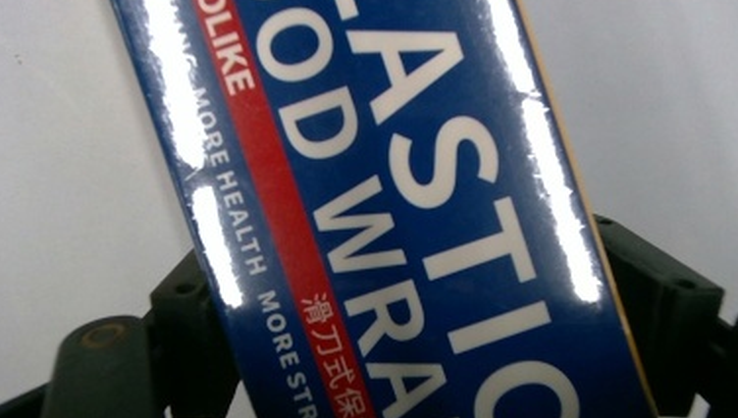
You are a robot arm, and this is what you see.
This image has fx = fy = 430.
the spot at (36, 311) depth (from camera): 0.112 meters
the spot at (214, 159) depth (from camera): 0.057 meters
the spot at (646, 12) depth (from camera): 0.109 meters
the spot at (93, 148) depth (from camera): 0.110 meters
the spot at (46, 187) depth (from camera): 0.111 meters
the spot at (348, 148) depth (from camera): 0.056 meters
